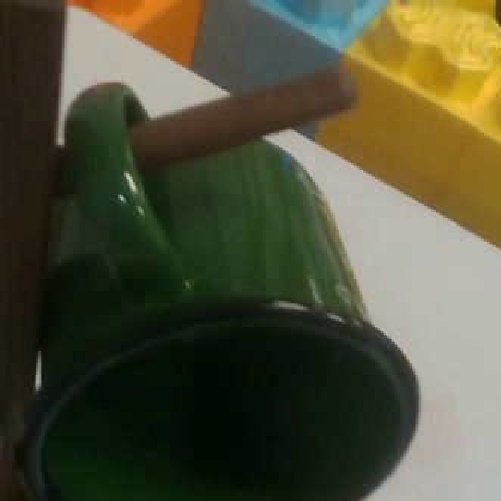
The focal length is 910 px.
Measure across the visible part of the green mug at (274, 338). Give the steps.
Actual span ≈ 7.7 cm
Opposite edges: (44, 308), (403, 355)
Span in pixels = √((403 - 44)² + (355 - 308)²) = 362 px
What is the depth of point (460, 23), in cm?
93.5
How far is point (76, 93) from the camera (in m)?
0.597
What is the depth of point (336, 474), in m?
0.233
